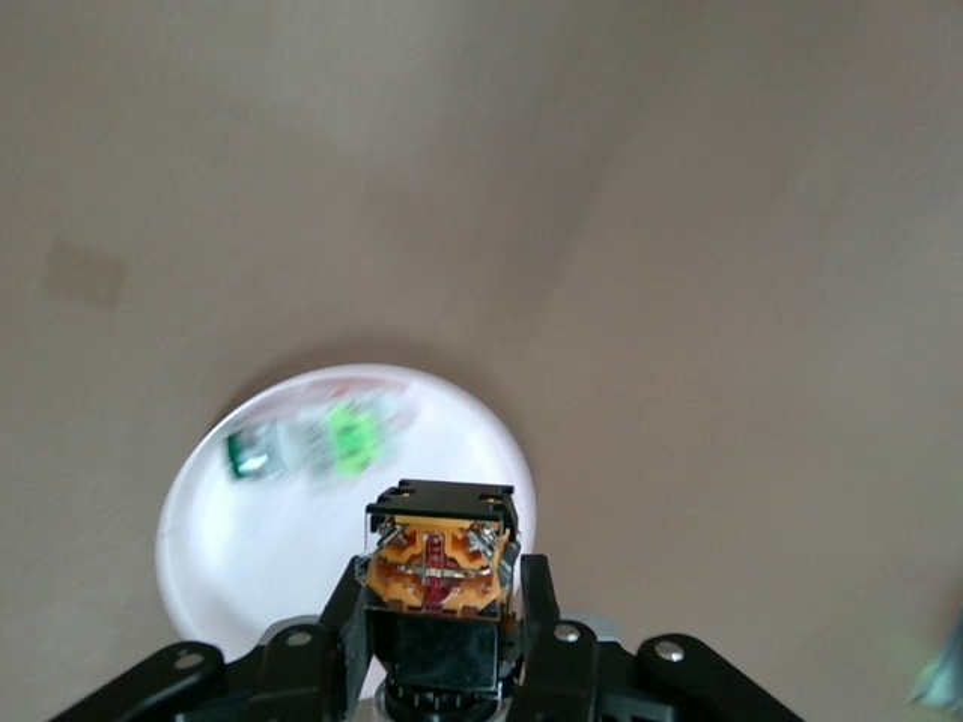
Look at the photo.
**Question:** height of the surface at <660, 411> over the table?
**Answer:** 0.0 cm

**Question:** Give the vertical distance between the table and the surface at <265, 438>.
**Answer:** 2.2 cm

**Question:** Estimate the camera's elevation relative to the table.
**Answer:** 29.6 cm

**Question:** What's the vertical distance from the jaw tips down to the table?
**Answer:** 15.2 cm

